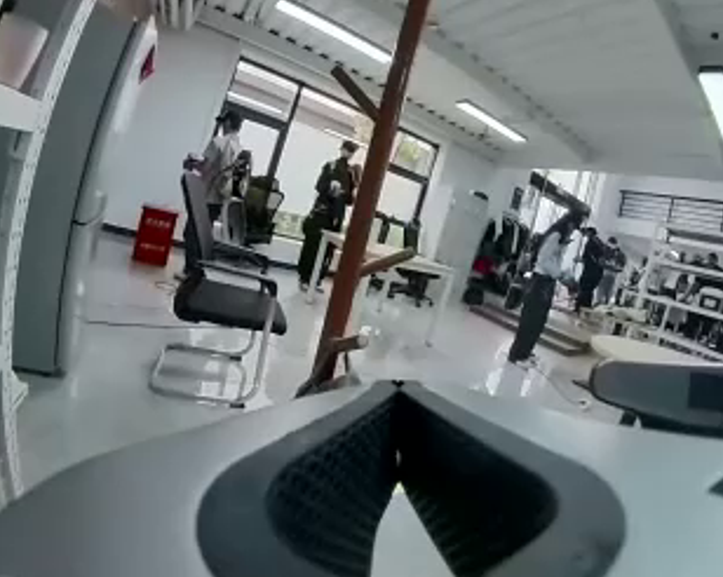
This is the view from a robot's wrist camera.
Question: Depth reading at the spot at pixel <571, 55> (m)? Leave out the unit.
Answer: 2.32

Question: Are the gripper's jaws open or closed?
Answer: They look open at the near end, but I can't tell for sure

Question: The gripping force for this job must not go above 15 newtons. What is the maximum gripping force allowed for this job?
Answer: The maximum gripping force allowed is 15 newtons.

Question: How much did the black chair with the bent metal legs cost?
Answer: Can't tell from the photo

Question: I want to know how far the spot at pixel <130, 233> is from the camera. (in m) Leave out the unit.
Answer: 3.69

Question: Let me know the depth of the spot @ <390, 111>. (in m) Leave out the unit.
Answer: 0.43

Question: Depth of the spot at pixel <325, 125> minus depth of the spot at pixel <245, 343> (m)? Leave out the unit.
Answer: 2.25

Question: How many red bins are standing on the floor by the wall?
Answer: One red bin

